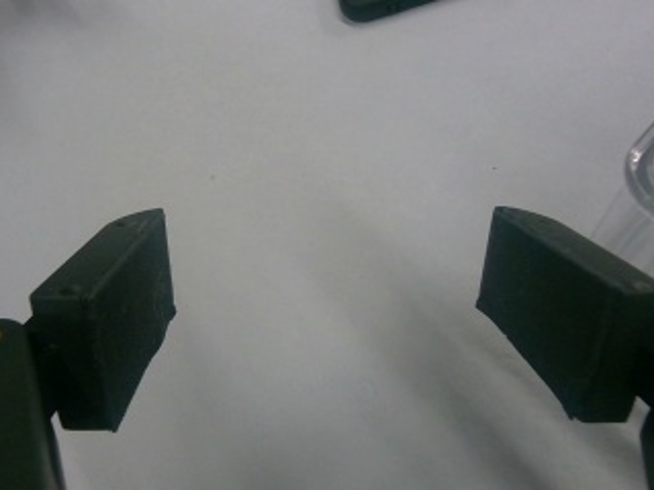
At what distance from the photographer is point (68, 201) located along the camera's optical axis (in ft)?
0.668

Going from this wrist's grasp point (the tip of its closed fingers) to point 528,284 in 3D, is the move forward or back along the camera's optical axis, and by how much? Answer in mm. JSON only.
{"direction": "back", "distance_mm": 20}

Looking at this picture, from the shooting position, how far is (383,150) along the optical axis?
0.173 metres

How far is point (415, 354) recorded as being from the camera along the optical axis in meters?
0.138

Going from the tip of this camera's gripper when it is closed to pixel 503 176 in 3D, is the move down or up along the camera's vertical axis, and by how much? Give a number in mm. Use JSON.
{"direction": "up", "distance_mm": 32}

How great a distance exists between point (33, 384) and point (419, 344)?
0.107 m

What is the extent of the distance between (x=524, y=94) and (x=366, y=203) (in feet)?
0.233

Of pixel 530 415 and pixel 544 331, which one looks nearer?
pixel 544 331

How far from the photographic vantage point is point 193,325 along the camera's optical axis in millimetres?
160

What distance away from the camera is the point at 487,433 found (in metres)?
0.124

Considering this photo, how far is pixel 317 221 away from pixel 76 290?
4.17 inches

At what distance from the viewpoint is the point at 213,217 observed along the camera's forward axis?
179mm

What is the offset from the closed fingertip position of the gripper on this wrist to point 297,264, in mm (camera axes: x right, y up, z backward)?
(-12, 2, -48)

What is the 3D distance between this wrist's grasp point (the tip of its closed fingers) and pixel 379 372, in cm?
4.2

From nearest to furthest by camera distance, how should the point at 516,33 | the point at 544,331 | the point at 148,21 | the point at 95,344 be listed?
the point at 95,344, the point at 544,331, the point at 516,33, the point at 148,21

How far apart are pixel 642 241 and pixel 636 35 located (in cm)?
8.5

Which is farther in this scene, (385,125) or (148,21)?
(148,21)

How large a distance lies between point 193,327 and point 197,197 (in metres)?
0.057

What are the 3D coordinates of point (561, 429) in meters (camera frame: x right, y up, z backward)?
(0.061, -0.049, -0.121)

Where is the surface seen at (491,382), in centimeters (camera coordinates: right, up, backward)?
(4.7, -3.9, -12.9)

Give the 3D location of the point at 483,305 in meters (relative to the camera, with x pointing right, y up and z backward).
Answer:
(0.040, -0.016, -0.118)

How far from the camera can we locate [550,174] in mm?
153

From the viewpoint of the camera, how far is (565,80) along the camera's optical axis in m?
0.168

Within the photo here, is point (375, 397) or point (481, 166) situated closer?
point (375, 397)

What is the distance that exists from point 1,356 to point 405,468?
4.13 inches

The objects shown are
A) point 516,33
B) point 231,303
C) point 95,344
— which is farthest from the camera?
point 516,33

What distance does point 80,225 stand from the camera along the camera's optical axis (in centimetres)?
19.5
